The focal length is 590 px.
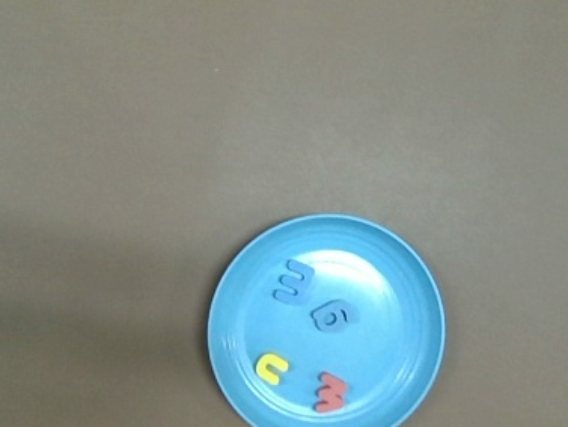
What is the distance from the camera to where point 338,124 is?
501 mm

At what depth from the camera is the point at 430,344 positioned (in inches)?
19.11

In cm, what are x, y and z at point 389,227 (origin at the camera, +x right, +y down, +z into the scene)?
(9.1, 1.2, 50.3)

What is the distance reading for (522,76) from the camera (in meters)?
0.51

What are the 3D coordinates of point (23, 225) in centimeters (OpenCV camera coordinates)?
(-21.6, 1.0, 48.5)

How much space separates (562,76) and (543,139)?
0.06 metres

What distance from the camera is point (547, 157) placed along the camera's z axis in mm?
511

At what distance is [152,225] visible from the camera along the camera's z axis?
1.612ft

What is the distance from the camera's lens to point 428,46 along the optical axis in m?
0.51

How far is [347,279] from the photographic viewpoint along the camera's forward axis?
1.618ft

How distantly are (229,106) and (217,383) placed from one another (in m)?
0.24

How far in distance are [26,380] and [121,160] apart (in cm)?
20.3

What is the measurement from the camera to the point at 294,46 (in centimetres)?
49.9

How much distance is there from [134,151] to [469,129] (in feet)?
0.94

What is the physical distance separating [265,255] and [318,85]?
0.492ft

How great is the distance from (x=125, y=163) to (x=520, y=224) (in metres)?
0.34

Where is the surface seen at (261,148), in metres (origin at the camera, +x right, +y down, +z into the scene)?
(-0.019, -0.054, 0.497)

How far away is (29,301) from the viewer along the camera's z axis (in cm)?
48.5
